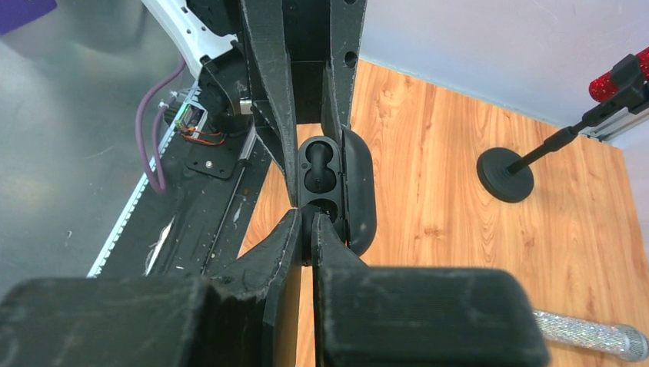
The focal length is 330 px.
3D dist the spot at pixel (428, 64) to the spot at pixel (368, 120)	23.0 cm
closest to lens, the spot at pixel (253, 209) or the spot at pixel (520, 18)	The spot at pixel (253, 209)
the spot at pixel (254, 200) camera depth	50.1 cm
which farther the spot at pixel (428, 64) vs the spot at pixel (587, 322)	The spot at pixel (428, 64)
viewer distance to the spot at pixel (616, 167)	69.1 cm
camera range to the spot at pixel (368, 120)	60.5 cm
line length the spot at pixel (254, 200) to the spot at pixel (616, 167)	74.6 cm
